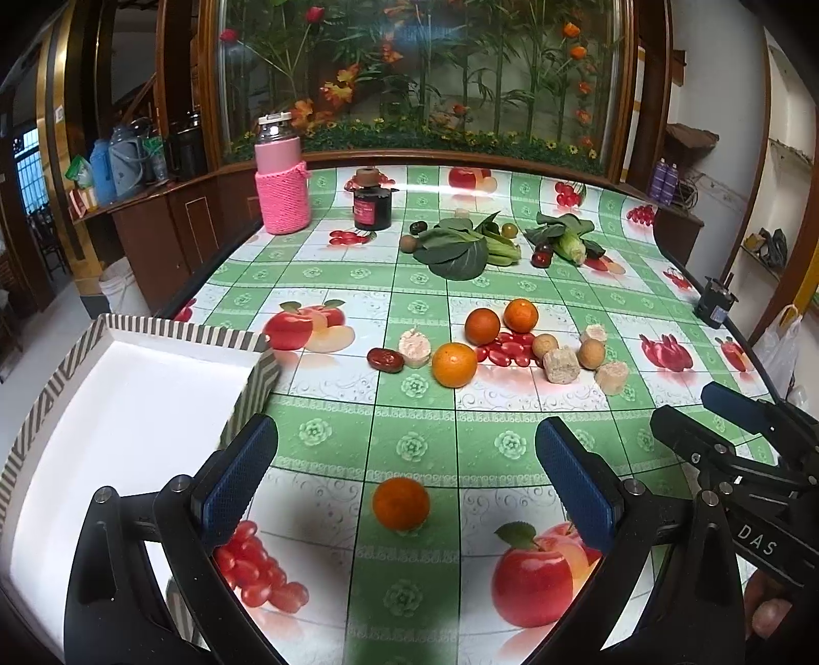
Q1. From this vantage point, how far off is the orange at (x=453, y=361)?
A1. 22.3 cm

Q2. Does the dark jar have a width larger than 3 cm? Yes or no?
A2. yes

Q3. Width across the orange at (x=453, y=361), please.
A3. 3.4 cm

